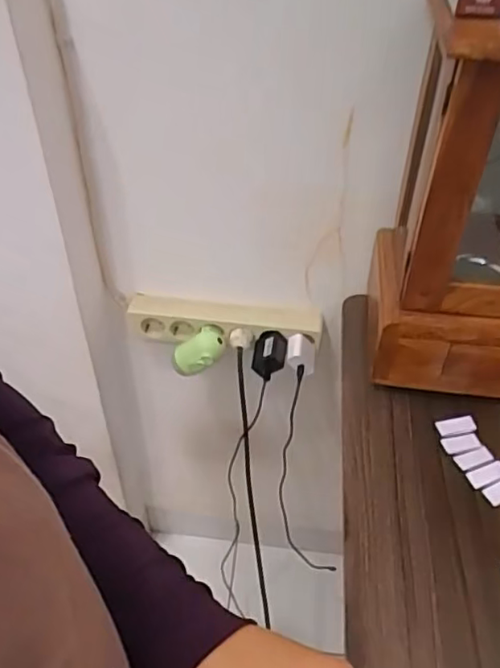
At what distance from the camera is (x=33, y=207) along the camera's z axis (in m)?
0.72

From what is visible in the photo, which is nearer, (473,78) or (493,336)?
(473,78)

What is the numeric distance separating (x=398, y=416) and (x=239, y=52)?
41.7 cm

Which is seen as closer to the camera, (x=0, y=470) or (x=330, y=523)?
(x=0, y=470)

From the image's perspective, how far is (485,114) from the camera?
47.9cm

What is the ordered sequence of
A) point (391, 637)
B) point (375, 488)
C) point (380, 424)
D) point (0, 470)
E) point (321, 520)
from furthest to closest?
point (321, 520), point (380, 424), point (375, 488), point (391, 637), point (0, 470)

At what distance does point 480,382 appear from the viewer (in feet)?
2.21

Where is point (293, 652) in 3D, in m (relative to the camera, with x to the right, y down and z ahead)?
(0.019, 0.140, 0.262)

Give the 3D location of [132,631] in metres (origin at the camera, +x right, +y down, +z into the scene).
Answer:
(-0.053, 0.132, 0.261)

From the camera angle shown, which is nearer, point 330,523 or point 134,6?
point 134,6

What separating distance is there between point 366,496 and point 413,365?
0.16m

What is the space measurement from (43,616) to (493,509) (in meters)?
0.52

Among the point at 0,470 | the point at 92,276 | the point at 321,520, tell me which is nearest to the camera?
the point at 0,470

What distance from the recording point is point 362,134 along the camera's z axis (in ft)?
2.35

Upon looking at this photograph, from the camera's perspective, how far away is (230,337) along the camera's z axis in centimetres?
86.0

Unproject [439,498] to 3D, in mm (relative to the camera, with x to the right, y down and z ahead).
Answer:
(190, 165, 598)

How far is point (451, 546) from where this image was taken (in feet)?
1.84

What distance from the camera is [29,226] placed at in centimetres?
73.9

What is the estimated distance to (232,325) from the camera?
0.86 m

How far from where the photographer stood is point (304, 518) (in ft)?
4.21

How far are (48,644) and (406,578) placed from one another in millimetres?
431

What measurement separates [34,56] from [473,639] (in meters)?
0.69

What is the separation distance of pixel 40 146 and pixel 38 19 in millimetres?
131
